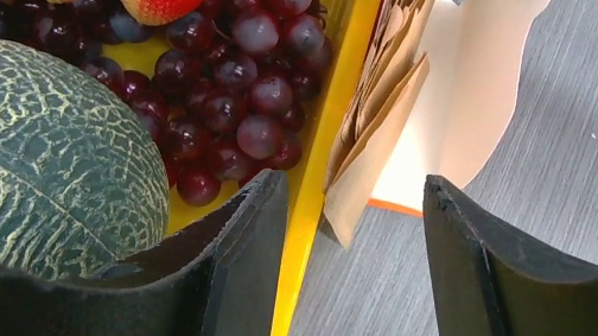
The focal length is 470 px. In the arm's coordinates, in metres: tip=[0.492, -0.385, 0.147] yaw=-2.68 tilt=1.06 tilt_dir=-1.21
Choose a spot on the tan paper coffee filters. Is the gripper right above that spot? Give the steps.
Tan paper coffee filters: pixel (381, 105)
Spot straight below the gripper: (347, 183)
Offset right in the image ~ 0.014 m
Offset up in the image ~ 0.030 m
Image right, in the arm's axes = (cos(yaw), sin(yaw)) = (cos(-2.68), sin(-2.68)) = (-0.895, -0.445)
Image up, in the arm's axes = (-sin(yaw), cos(yaw)) = (0.445, -0.895)
Move = offset right * image right + offset up * image up = 0.014 * (-0.895, -0.445) + 0.030 * (0.445, -0.895) = (0.001, -0.033) m
Target = tip + move = (0.492, -0.385) + (0.001, -0.033) = (0.493, -0.418) m
Distance to move = sqrt(0.001**2 + (-0.033)**2) = 0.033 m
Lined up (within 0.02 m)? 0.033 >= 0.02, so no
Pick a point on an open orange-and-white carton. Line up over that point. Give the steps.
Open orange-and-white carton: pixel (496, 39)
Spot straight below the gripper: (347, 183)
Offset right in the image ~ 0.079 m
Offset up in the image ~ 0.072 m
Image right, in the arm's axes = (cos(yaw), sin(yaw)) = (cos(-2.68), sin(-2.68)) = (-0.895, -0.445)
Image up, in the arm's axes = (-sin(yaw), cos(yaw)) = (0.445, -0.895)
Move = offset right * image right + offset up * image up = 0.079 * (-0.895, -0.445) + 0.072 * (0.445, -0.895) = (-0.039, -0.100) m
Target = tip + move = (0.492, -0.385) + (-0.039, -0.100) = (0.453, -0.485) m
Distance to move = sqrt((-0.039)**2 + (-0.100)**2) = 0.107 m
Already lined up (within 0.02 m)? 0.107 >= 0.02, so no
